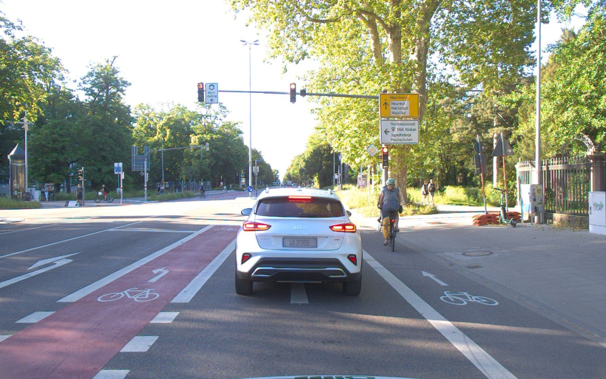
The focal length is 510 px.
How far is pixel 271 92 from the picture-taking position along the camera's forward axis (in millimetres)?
23193

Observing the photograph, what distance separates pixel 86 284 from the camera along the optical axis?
800 cm

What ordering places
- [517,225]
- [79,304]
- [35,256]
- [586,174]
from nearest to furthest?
[79,304], [35,256], [586,174], [517,225]

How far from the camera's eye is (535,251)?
11180 mm

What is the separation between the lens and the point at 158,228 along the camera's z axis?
59.4 ft

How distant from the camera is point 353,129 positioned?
82.8 ft

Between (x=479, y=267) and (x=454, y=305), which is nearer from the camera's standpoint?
(x=454, y=305)

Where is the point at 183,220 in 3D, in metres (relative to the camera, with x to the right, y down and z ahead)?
(-5.26, 1.38, 21.55)

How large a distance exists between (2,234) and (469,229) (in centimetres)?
1551

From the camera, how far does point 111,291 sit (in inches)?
294

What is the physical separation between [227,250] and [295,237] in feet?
18.8

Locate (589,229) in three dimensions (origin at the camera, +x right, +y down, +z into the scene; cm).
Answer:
(764, 112, 1383)

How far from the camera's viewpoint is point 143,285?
25.7 ft

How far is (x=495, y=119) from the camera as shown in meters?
74.7

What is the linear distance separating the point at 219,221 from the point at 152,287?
13.6 meters

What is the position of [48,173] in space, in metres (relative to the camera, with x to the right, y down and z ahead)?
(-31.18, -1.51, 61.18)

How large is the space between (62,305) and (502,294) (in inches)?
242

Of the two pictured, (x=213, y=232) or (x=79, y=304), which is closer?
(x=79, y=304)

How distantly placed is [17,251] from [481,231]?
1261 cm

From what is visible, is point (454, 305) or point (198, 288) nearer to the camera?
point (454, 305)

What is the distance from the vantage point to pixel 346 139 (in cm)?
2580

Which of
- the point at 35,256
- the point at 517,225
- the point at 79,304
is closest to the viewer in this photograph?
the point at 79,304

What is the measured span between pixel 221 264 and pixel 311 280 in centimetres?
384
